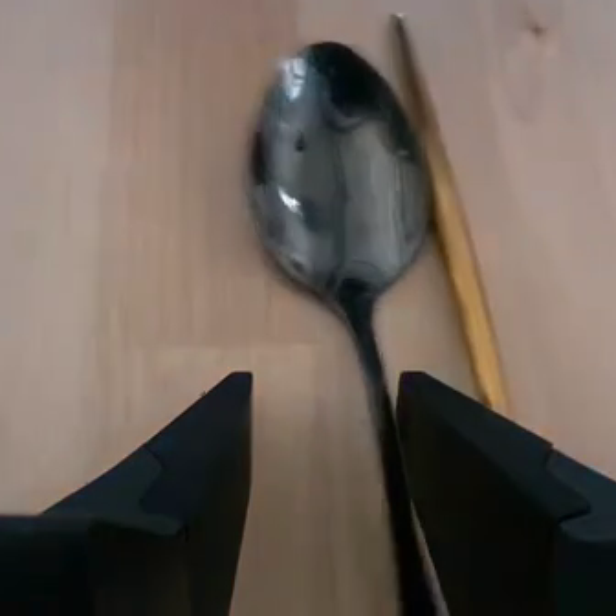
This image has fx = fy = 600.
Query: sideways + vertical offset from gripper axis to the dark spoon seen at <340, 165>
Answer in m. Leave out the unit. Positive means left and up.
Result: (-0.004, 0.038)
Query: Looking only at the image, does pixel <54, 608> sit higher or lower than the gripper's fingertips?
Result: lower
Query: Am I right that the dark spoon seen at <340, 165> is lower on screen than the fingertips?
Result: no
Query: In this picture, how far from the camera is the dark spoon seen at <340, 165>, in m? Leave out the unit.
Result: 0.121
